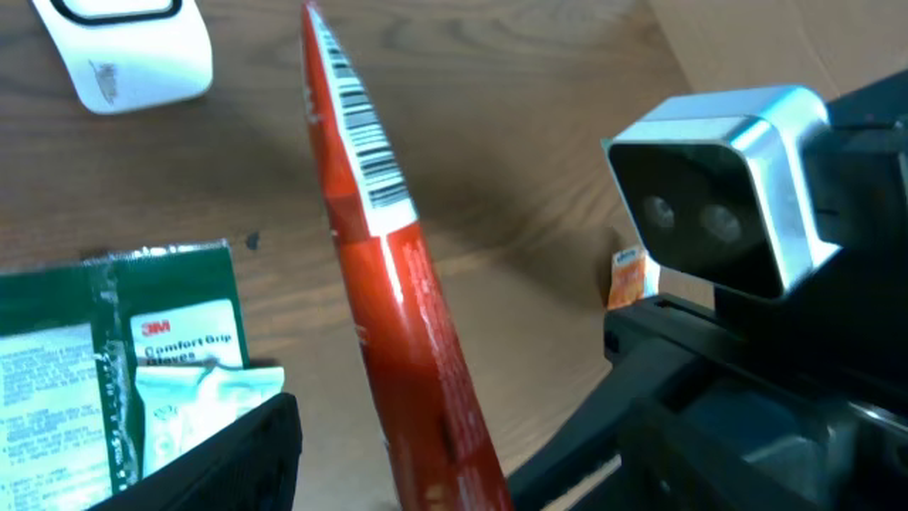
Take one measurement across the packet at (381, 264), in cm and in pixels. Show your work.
Physical size ≈ 1.5 cm
Edge pixels: (343, 278), (428, 249)
Size in pixels = √((428 - 343)² + (278 - 249)²) = 90 px
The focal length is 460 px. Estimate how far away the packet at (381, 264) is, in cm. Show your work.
Depth = focal length · physical size / size in pixels = 460 · 1.5 / 90 = 7.7 cm
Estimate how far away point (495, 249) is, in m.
0.470
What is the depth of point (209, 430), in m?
0.277
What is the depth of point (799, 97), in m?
0.086
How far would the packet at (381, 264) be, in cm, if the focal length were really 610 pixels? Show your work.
Depth = focal length · physical size / size in pixels = 610 · 1.5 / 90 = 10.2 cm
